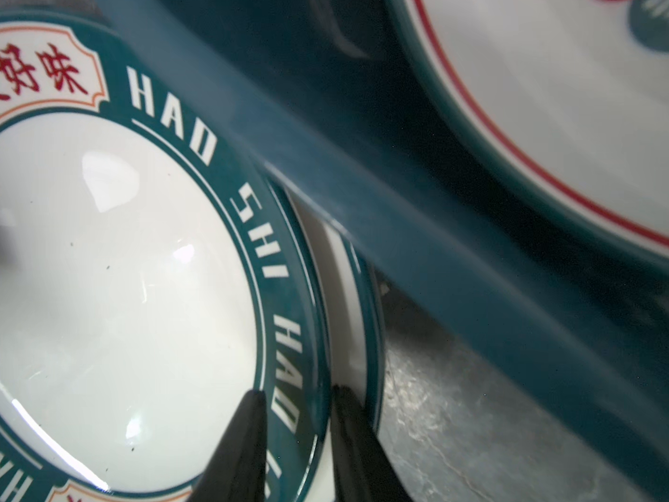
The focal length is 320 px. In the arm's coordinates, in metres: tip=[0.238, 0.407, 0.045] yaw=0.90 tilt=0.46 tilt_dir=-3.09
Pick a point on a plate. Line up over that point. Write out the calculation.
Plate: at (585, 49)
Where the gripper would land: (297, 392)
Error right in the image: about 0.067 m
Error up in the image: about 0.090 m
Image right, in the arm's axes = (cos(yaw), sin(yaw)) = (cos(0.90), sin(0.90)) = (0.622, 0.783)
Image up, in the arm's axes = (-sin(yaw), cos(yaw)) = (-0.783, 0.622)
Move = error right * image right + error up * image up = 0.067 * (0.622, 0.783) + 0.090 * (-0.783, 0.622) = (-0.029, 0.108) m
Goal = tip + move = (0.238, 0.407) + (-0.029, 0.108) = (0.209, 0.515) m
Length of the move = sqrt((-0.029)^2 + 0.108^2) = 0.112 m
Lined up already (within 0.02 m)? 0.112 >= 0.02, so no
